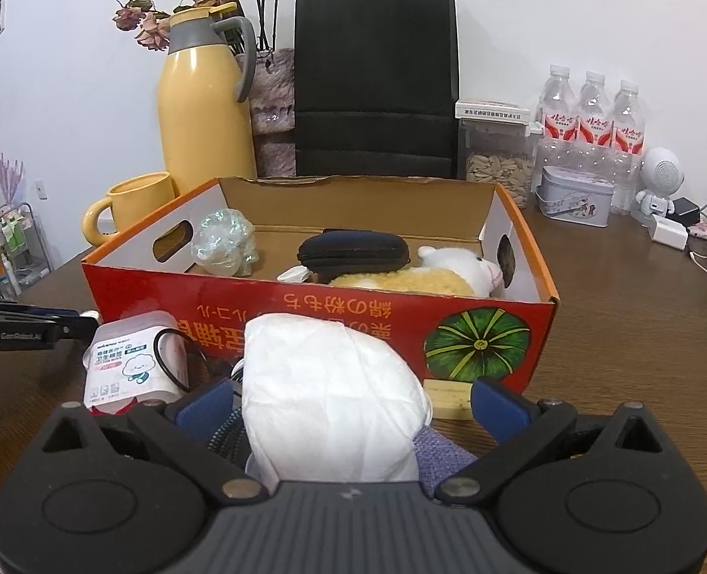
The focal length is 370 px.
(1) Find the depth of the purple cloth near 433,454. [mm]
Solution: I'd estimate 142 mm.
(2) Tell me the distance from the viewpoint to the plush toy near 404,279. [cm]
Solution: 23 cm.
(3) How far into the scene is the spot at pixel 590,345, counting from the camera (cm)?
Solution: Approximately 24 cm.
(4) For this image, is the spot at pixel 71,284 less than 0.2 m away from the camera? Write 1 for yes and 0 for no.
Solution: 0
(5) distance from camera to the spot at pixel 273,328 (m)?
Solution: That's 0.17 m.
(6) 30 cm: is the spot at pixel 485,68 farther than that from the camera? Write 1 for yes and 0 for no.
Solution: 1
